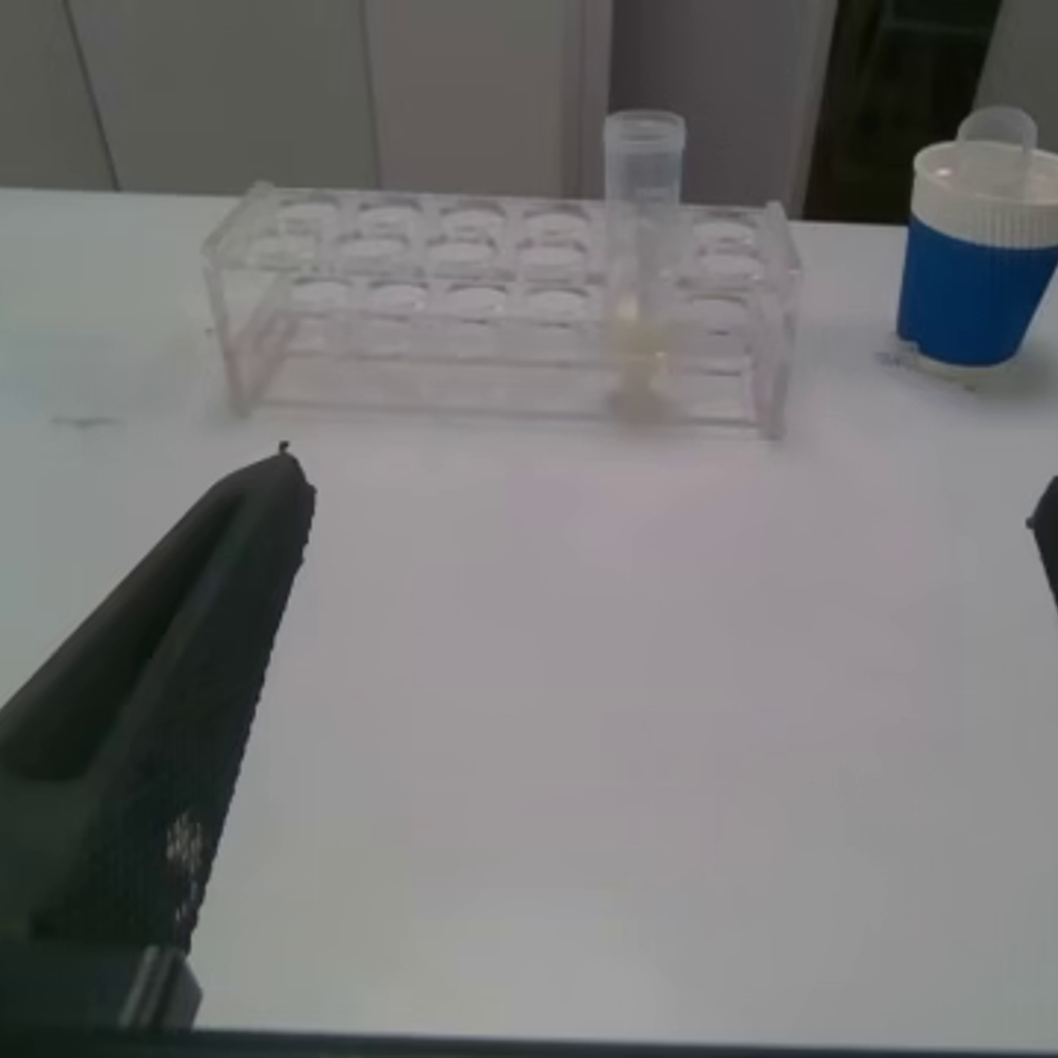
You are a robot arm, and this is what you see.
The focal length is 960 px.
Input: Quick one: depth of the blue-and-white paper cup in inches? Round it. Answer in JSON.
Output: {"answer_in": 16}
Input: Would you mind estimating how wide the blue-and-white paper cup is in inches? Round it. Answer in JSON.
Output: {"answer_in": 3}
